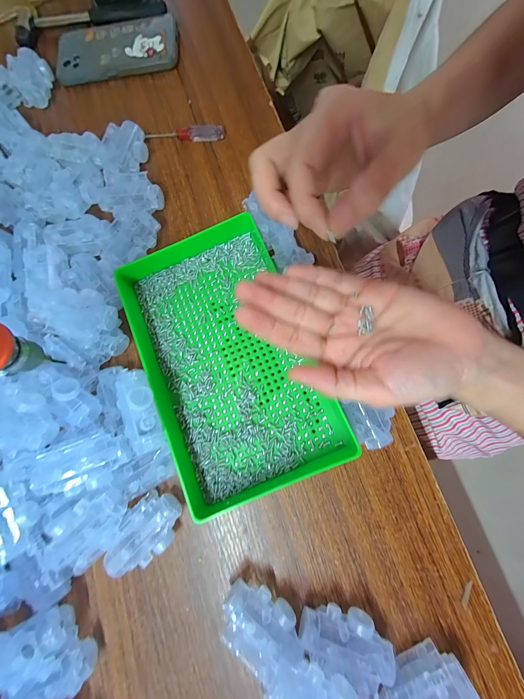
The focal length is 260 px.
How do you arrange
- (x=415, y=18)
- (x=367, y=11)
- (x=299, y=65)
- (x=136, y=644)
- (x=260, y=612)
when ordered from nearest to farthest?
(x=260, y=612) < (x=136, y=644) < (x=415, y=18) < (x=367, y=11) < (x=299, y=65)

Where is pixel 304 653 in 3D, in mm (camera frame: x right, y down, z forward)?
(32, 232, 200)

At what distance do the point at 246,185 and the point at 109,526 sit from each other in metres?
0.370

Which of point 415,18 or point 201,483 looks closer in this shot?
point 201,483

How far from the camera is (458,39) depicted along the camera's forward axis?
165.7 cm

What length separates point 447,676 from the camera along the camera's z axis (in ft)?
0.628

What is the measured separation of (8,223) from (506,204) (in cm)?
57.3

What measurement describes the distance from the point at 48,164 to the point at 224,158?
0.204 metres

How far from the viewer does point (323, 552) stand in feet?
0.775

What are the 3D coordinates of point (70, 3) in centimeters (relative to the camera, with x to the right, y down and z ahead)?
(-28.6, -51.6, 39.0)

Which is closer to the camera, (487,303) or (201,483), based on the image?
(201,483)

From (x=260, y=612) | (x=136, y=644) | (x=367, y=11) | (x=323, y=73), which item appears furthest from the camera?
(x=323, y=73)

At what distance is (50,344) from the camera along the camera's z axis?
257 mm

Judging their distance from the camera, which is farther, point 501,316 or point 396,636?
point 501,316

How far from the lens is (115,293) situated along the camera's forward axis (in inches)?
10.78

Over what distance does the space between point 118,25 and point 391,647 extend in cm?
73.5

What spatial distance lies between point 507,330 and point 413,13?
400 millimetres

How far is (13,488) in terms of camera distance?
0.228 m

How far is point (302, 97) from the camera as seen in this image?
26.53 inches

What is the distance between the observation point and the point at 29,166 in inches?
11.99

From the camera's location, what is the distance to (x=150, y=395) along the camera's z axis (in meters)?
0.224

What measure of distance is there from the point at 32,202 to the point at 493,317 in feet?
1.723

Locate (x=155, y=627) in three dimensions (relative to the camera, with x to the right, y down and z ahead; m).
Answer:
(-0.098, 0.257, 0.241)
